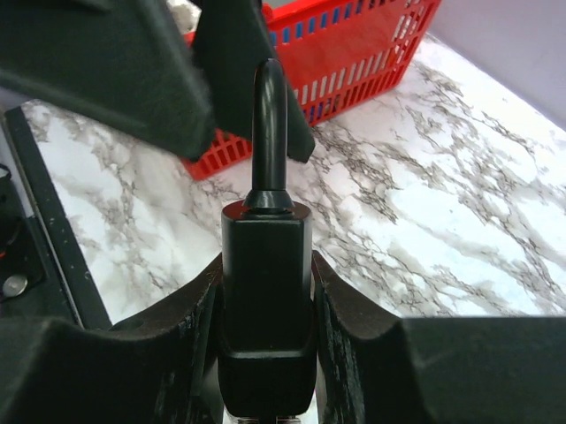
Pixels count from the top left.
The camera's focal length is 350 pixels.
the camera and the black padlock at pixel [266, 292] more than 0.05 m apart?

Yes

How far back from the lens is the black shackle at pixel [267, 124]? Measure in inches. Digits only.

3.9

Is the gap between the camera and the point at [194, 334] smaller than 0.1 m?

Yes

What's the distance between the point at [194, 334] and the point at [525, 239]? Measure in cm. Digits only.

50.9

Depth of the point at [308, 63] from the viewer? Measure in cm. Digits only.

41.5

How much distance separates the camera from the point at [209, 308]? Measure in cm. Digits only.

9.5

